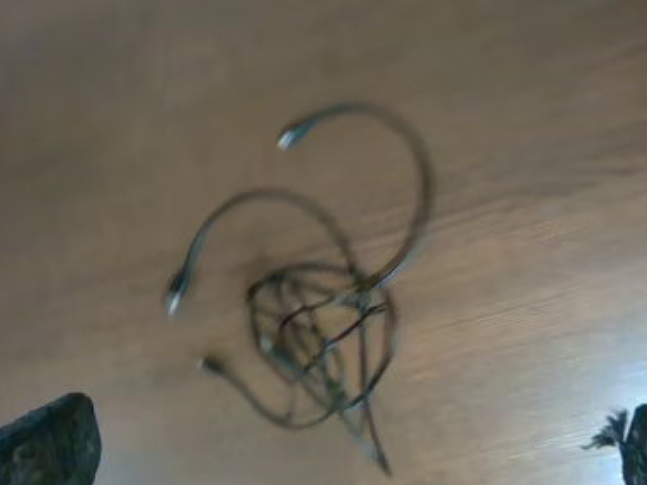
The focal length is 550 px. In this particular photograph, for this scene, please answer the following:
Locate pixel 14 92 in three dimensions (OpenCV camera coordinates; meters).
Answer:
(-0.271, -0.133, 0.503)

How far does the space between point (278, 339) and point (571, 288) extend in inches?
9.11

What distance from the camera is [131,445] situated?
0.47m

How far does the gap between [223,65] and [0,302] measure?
11.01 inches

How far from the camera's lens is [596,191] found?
15.97 inches

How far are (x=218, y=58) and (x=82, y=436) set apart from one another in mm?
419

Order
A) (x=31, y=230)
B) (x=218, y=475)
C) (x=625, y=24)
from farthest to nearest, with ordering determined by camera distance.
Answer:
(x=31, y=230) → (x=218, y=475) → (x=625, y=24)

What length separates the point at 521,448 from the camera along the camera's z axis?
0.41 m

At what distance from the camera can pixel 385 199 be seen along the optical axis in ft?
1.43

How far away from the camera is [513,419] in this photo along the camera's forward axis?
0.41m

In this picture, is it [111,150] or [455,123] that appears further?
[111,150]

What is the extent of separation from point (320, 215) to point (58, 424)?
36.4cm

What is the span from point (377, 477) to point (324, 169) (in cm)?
24.5

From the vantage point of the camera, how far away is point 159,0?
480 mm

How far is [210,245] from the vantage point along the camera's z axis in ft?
1.52

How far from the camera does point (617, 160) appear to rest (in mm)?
403

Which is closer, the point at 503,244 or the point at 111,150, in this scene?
the point at 503,244

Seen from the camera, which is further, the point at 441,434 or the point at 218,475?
the point at 218,475

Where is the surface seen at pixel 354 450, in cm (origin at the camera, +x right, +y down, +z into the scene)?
(2.6, 16.2, 43.5)

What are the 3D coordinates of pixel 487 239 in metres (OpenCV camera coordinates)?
(0.128, -0.003, 0.420)

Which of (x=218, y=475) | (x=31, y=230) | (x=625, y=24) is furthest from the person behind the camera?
(x=31, y=230)

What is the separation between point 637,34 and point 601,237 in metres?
0.16

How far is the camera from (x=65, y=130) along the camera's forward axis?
1.613ft
